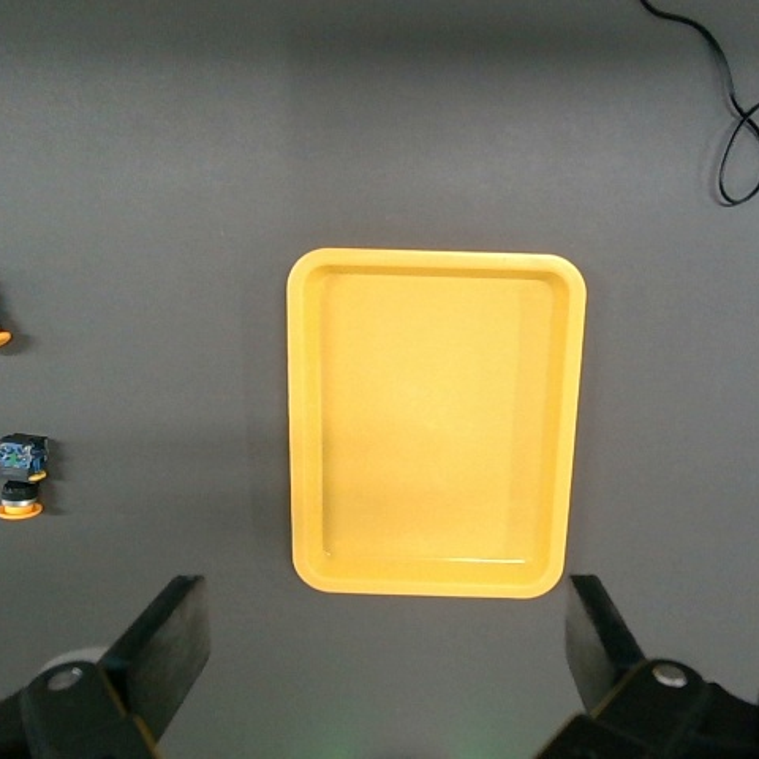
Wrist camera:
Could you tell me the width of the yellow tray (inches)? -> 10.4
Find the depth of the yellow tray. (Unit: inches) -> 22.8
